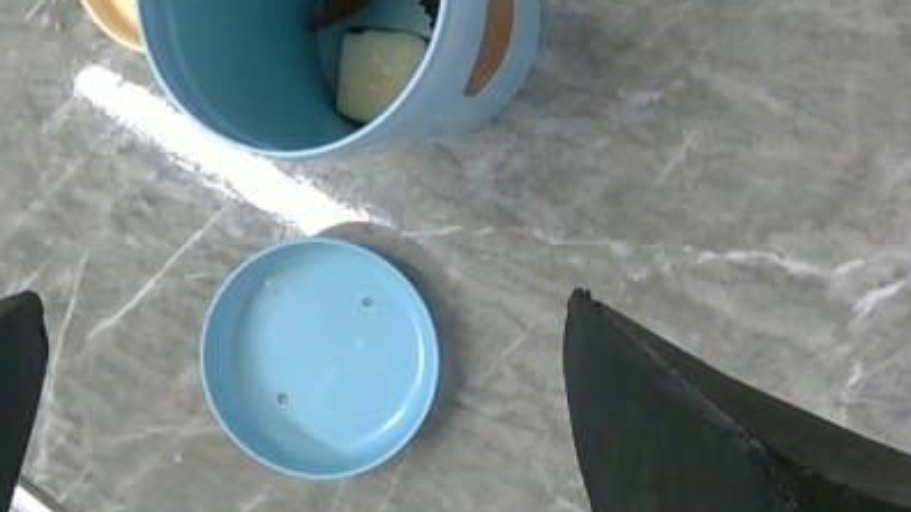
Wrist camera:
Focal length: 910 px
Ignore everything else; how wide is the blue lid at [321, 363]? 11.3 centimetres
